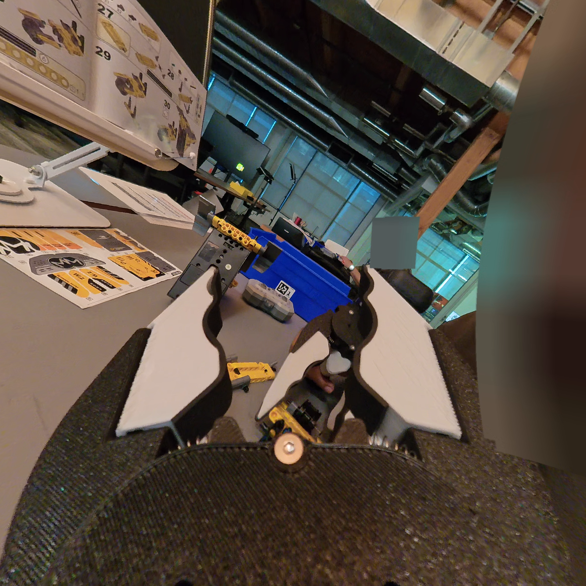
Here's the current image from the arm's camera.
[request] The spot at pixel (205, 211) or the grey hub block at (269, 299), farther from camera?
a: the grey hub block at (269, 299) b: the spot at pixel (205, 211)
[reply] a: the grey hub block at (269, 299)
[request] Does the white stand at (46, 204) lie farther from the camera than the spot at pixel (319, 34)?
a: Yes b: No
[reply] b: No
[request] How far away from the viewer does the blue bin at (304, 269) sit?
a: 35.1 centimeters b: 53.5 centimeters
[reply] b: 53.5 centimeters
[request] Camera distance of the sticker sheet at (86, 263)?
a: 13.3 centimeters b: 19.4 centimeters c: 40.9 centimeters d: 28.2 centimeters
[reply] d: 28.2 centimeters
[request] Please tell me the depth of the spot at pixel (327, 343) as seen from the camera.
a: 12.8 centimeters b: 3.2 centimeters c: 6.4 centimeters d: 25.6 centimeters
[reply] d: 25.6 centimeters
[request] Is the camera more than 40 centimeters away from the spot at pixel (299, 345)?
a: Yes b: No
[reply] b: No
